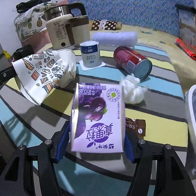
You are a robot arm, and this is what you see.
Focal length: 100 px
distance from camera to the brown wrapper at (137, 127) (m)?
0.114
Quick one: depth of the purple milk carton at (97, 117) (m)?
0.090
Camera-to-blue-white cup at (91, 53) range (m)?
0.208
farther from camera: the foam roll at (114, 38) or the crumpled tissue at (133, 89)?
foam roll
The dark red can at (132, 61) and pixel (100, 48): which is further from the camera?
pixel (100, 48)
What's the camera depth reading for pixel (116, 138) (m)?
0.083
